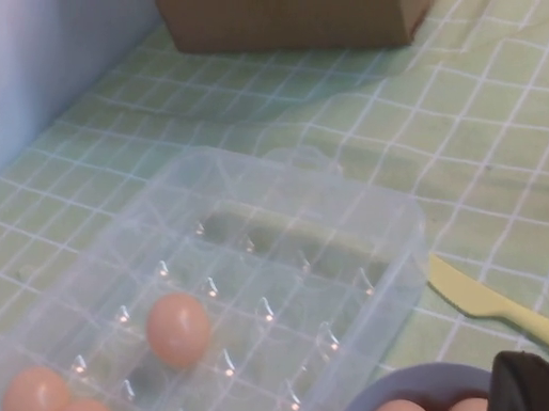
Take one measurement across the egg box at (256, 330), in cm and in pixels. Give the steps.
Actual size: about 27.0 cm
Opposite edges: (13, 330), (401, 330)
Apparent size = 401 - 13 = 388 px
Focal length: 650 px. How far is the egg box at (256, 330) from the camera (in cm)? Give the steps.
Depth = focal length * actual size / apparent size = 650 * 27.0 / 388 = 45.2 cm
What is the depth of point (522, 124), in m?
0.50
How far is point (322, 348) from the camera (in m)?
0.42
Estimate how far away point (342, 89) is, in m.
0.61
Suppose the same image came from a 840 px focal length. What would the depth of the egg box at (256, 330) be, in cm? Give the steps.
Depth = focal length * actual size / apparent size = 840 * 27.0 / 388 = 58.5 cm
